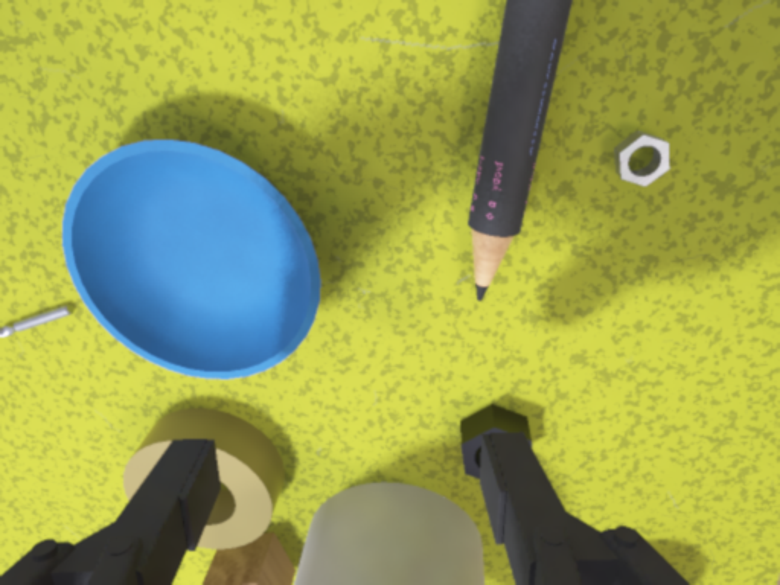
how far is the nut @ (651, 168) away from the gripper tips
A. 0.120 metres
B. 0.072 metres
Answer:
A
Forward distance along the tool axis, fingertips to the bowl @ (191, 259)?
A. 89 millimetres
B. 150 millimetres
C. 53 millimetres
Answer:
C
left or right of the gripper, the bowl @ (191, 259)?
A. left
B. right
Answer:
A
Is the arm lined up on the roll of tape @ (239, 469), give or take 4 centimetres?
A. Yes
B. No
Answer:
B
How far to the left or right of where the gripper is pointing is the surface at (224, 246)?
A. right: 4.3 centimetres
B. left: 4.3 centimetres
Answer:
B
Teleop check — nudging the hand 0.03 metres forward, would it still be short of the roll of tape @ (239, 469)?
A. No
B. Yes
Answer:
B
